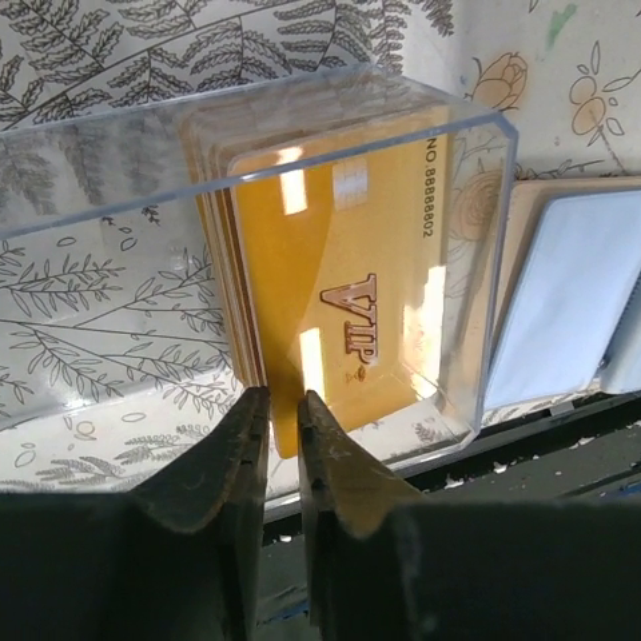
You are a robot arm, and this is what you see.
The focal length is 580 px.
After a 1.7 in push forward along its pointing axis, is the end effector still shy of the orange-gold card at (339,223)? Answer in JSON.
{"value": false}
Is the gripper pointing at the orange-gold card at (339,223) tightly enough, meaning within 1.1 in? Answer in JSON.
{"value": false}
